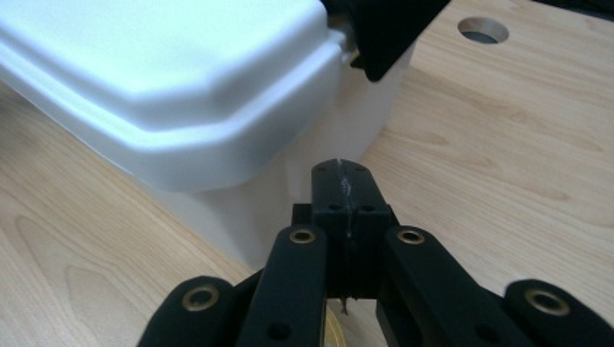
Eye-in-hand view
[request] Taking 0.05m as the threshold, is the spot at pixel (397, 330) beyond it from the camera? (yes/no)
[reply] yes
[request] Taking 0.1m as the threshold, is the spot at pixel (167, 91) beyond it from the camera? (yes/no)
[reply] no
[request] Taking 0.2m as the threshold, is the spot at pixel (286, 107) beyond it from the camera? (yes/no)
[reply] no
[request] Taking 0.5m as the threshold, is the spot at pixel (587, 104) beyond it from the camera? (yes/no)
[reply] no
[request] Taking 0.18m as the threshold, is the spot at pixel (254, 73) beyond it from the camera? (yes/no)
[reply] no
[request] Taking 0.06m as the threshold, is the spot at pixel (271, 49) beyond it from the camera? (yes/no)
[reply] yes
